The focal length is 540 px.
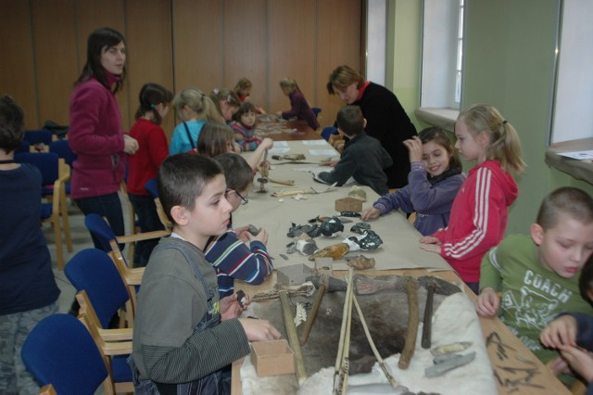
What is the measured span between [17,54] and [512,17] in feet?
28.6

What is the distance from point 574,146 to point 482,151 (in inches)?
56.1

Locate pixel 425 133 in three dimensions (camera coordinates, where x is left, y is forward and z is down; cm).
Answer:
(-70, 293, -34)

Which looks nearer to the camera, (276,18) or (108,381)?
(108,381)

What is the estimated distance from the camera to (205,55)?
393 inches

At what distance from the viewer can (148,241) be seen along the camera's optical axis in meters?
4.10

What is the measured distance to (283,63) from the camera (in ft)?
33.4

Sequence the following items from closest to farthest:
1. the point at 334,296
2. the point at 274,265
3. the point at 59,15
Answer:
the point at 334,296 < the point at 274,265 < the point at 59,15

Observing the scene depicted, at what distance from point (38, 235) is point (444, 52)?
20.3 ft

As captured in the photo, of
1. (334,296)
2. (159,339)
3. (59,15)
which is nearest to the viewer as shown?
(159,339)

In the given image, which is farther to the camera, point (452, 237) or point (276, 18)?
point (276, 18)

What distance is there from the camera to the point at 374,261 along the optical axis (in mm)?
2156

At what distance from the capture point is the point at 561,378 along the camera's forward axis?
5.82 ft

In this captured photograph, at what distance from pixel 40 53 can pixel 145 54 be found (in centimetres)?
185

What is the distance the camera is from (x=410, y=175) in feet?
9.14

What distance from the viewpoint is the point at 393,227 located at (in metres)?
2.69

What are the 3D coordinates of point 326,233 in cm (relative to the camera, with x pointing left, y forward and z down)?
(-14, 250, 16)

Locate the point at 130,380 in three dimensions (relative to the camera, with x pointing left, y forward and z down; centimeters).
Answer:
(67, 220, 74)

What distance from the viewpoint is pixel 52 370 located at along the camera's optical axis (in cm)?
160

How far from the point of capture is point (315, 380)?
1.36m

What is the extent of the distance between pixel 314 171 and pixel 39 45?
25.1 feet

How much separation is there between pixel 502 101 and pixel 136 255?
3144 mm

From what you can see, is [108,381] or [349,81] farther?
[349,81]
